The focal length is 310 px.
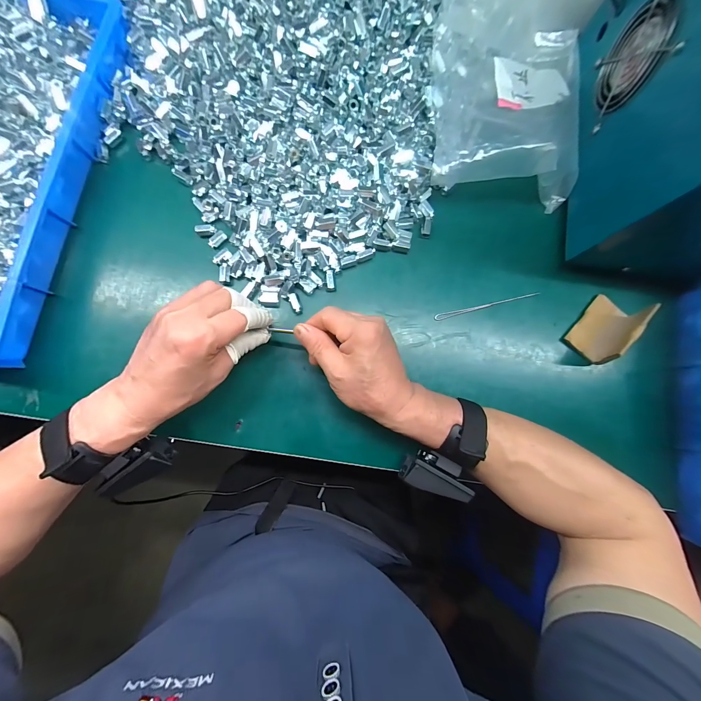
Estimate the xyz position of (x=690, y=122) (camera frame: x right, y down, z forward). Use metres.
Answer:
(0.357, -0.239, 0.331)

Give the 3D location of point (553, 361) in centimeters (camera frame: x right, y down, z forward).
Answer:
(23.3, 1.3, 36.2)

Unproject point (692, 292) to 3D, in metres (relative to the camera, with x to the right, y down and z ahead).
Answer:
(0.382, -0.064, 0.352)

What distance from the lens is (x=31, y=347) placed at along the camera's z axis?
34.0 centimetres

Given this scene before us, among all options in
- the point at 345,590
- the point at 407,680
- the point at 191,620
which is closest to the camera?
the point at 407,680

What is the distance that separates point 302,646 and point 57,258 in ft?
1.463

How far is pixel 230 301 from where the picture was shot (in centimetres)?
27.6

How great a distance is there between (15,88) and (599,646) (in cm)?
71.4

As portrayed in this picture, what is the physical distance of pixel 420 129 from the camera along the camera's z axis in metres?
0.352

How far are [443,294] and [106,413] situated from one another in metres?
0.343

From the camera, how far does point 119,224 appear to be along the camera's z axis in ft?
1.215

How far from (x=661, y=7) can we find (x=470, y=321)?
1.019ft

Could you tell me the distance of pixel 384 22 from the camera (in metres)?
0.343

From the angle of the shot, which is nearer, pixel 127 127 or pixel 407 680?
pixel 407 680

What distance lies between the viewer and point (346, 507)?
45.2 cm

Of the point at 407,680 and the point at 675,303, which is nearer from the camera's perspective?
the point at 407,680

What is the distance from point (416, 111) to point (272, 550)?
1.705ft

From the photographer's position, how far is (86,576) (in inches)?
36.70

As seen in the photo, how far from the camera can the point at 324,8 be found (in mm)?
334

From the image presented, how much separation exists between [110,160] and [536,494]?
574 millimetres

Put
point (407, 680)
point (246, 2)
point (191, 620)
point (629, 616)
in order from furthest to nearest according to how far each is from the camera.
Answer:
point (246, 2) → point (191, 620) → point (629, 616) → point (407, 680)

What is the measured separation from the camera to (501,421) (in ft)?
0.963

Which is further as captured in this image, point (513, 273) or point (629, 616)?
point (513, 273)
